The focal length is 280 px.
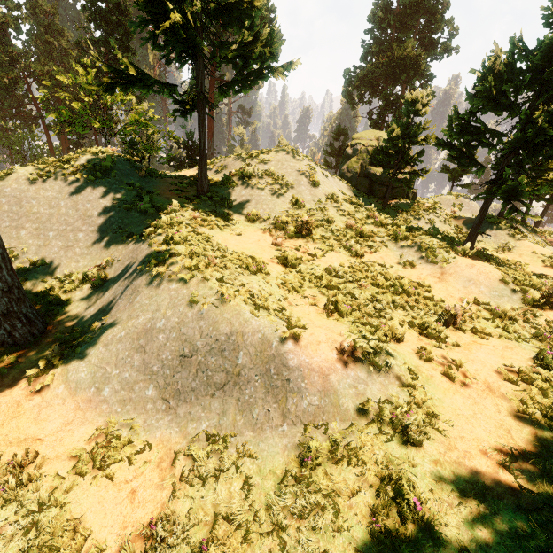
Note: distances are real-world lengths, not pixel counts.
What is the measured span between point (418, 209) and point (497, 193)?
22.3ft

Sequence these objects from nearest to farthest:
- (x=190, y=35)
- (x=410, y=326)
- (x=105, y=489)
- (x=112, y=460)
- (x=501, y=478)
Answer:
(x=501, y=478) → (x=105, y=489) → (x=112, y=460) → (x=410, y=326) → (x=190, y=35)

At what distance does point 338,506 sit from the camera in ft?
13.1

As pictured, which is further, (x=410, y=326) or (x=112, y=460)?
(x=410, y=326)

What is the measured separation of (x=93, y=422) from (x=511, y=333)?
9.88 metres

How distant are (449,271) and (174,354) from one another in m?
9.18

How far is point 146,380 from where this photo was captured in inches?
234

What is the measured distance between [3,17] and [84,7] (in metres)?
15.1

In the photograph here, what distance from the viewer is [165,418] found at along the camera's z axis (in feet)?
18.6

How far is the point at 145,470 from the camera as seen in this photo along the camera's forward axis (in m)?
4.94

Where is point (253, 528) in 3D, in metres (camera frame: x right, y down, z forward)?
(-0.33, 3.54, 4.01)

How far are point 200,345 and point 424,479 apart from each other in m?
4.33

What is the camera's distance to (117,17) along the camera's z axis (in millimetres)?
31262

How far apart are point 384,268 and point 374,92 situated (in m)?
32.4

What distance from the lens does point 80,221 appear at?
10.4 metres

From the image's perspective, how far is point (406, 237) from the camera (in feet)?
37.7

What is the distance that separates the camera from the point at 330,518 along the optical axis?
385 cm

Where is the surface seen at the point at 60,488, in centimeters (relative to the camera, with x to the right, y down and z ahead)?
(-350, 344, 463)

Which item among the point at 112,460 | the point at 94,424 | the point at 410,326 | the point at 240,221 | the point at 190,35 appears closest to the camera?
the point at 112,460

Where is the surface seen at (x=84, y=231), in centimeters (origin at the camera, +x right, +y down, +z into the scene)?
(-697, -163, 1031)

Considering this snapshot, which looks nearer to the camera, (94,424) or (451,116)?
(94,424)

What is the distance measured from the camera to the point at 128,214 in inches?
420
